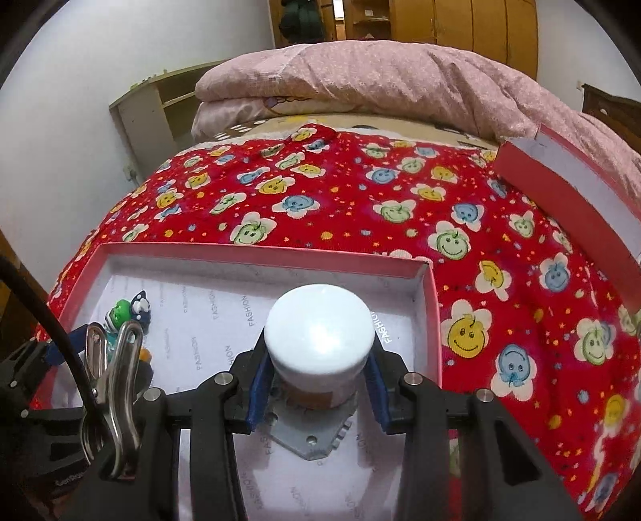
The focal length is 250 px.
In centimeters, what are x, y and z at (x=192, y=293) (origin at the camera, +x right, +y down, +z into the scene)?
(-9.2, 1.7, 15.8)

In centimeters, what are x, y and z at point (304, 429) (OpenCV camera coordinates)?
(-0.8, 7.4, 9.8)

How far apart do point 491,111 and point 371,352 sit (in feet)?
1.832

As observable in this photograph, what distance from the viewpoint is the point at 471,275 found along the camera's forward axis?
153 millimetres

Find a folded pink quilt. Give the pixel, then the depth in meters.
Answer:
(360, 76), 0.428 meters

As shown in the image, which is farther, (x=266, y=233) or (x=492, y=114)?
(x=492, y=114)

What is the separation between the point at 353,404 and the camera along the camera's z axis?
10.4cm

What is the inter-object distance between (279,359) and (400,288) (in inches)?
3.15

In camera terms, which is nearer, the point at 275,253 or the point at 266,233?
the point at 275,253

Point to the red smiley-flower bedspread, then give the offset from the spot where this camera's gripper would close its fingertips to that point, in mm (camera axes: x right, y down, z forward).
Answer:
(320,192), offset (-2, -109, 99)

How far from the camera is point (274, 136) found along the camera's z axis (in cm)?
37.0

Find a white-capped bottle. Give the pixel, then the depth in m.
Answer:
(319, 336), 0.083 m

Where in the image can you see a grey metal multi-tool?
(313, 435)

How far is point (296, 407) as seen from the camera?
0.341 ft

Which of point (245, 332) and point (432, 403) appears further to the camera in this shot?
point (245, 332)

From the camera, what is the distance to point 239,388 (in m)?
0.074

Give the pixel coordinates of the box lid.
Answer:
[568, 200]

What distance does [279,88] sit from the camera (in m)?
0.471

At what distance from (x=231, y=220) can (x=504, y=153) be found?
31.6 cm

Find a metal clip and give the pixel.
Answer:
(112, 381)

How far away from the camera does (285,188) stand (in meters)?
0.234

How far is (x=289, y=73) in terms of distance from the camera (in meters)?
0.449

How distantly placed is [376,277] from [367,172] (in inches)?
6.77
